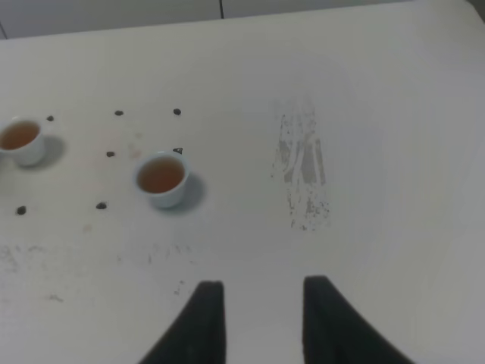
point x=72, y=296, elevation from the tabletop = 0.000 m
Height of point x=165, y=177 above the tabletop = 0.029 m
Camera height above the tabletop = 0.354 m
